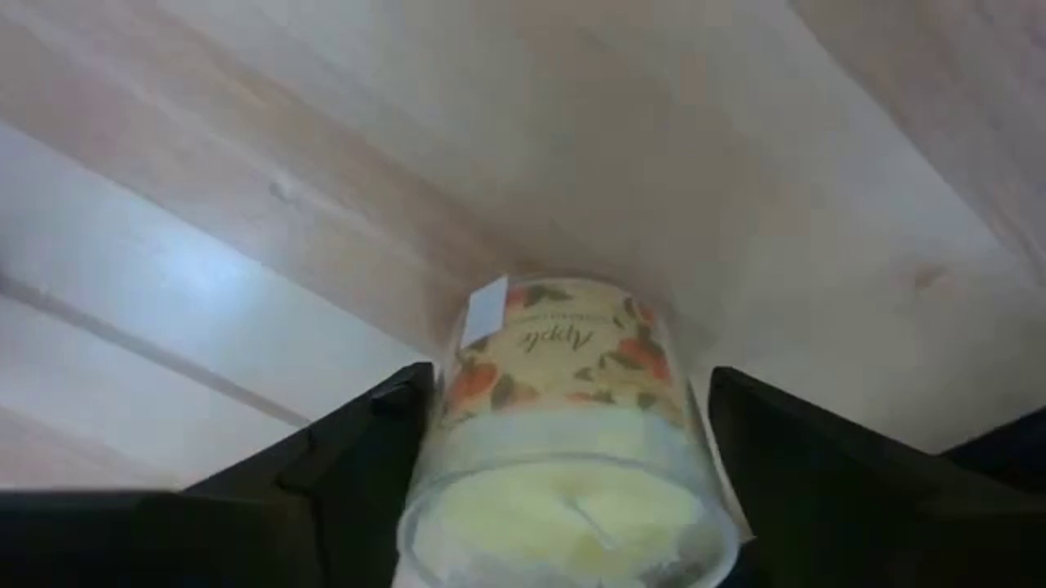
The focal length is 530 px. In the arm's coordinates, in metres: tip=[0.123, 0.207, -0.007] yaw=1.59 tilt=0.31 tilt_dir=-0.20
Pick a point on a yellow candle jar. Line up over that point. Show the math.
Yellow candle jar: pixel (563, 433)
Spot straight below the gripper: (575, 385)
Offset right in the image: about -0.003 m
Offset up in the image: about 0.018 m (measured in the arm's xy plane; from this camera angle, the point appears below the landing spot)
Image right, in the arm's axes = (cos(yaw), sin(yaw)) = (cos(1.59), sin(1.59)) = (-0.019, 1.000)
Image up, in the arm's axes = (-sin(yaw), cos(yaw)) = (-1.000, -0.019)
Move = offset right * image right + offset up * image up = -0.003 * (-0.019, 1.000) + 0.018 * (-1.000, -0.019) = (-0.018, -0.003) m
Target = tip + move = (0.123, 0.207) + (-0.018, -0.003) = (0.105, 0.204) m
Distance to move = sqrt((-0.018)^2 + (-0.003)^2) = 0.018 m
Lined up to begin with (within 0.02 m)? 0.018 < 0.02, so yes
